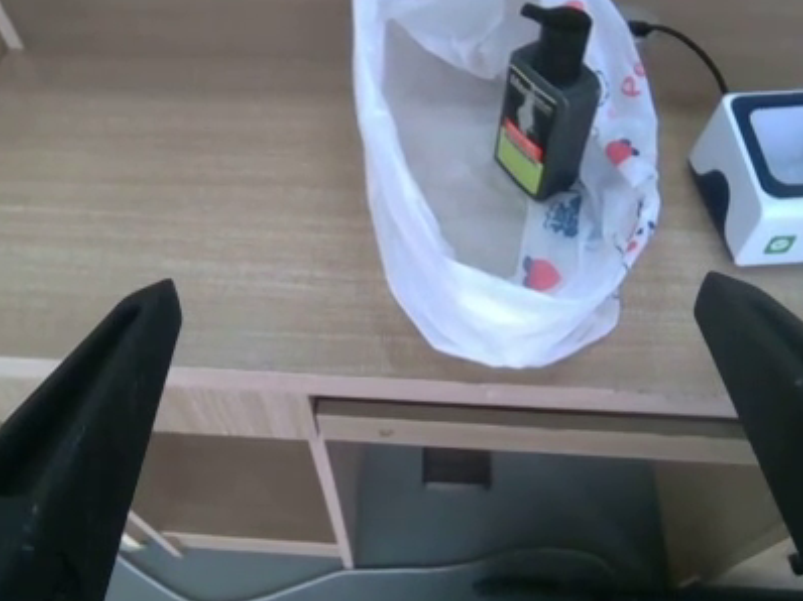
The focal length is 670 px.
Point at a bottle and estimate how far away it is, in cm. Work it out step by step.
Location: (555, 91)
Edge pixels: (535, 198), (565, 7)
Apparent size = sqrt((565 - 535)^2 + (198 - 7)^2) = 193 px
Real size ≈ 12.9 cm
Depth = focal length * real size / apparent size = 670 * 12.9 / 193 = 44.8 cm
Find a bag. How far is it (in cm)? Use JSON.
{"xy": [545, 253], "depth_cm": 45.8}
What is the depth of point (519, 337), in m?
0.364
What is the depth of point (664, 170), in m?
0.513
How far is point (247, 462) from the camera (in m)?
0.974
